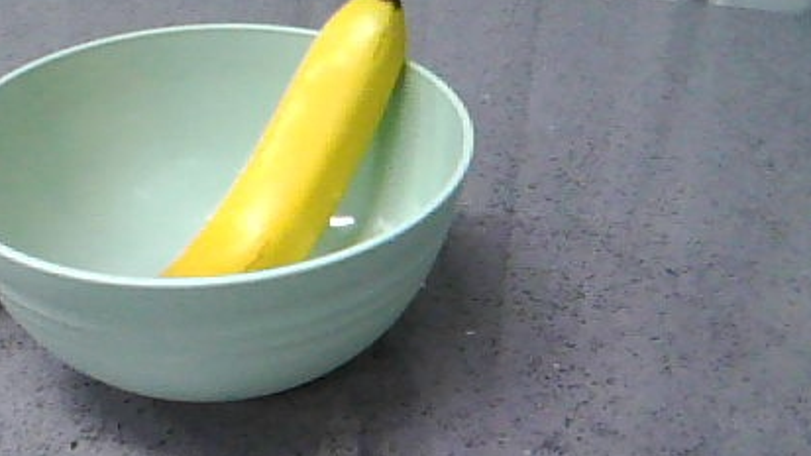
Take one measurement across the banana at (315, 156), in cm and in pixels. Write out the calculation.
Real size ≈ 4.2 cm
Edge pixels: (267, 125), (353, 181)
Size in pixels = √((353 − 267)² + (181 − 125)²) = 103 px
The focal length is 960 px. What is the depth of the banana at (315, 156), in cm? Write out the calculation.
Depth = focal length × real size ÷ size in pixels = 960 × 4.2 ÷ 103 = 39.1 cm
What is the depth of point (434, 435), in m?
0.367
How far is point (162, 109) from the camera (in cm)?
44.2
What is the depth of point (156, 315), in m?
0.293
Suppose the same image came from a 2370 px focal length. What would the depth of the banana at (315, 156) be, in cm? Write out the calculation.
Depth = focal length × real size ÷ size in pixels = 2370 × 4.2 ÷ 103 = 96.6 cm
